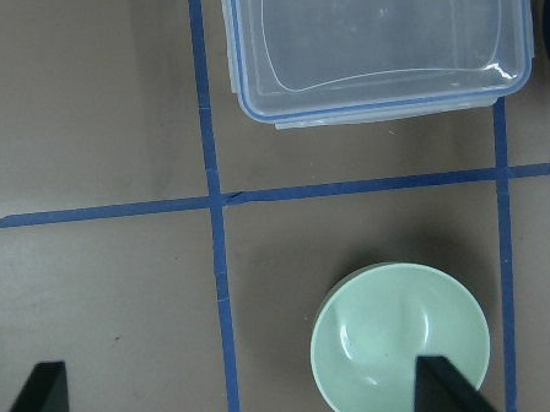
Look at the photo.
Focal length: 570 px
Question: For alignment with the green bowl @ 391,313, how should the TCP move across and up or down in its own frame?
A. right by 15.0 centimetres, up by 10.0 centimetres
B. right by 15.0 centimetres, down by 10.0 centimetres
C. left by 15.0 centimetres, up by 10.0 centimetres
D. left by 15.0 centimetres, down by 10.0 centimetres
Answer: B. right by 15.0 centimetres, down by 10.0 centimetres

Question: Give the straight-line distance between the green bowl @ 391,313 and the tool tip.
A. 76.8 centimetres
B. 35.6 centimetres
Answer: B. 35.6 centimetres

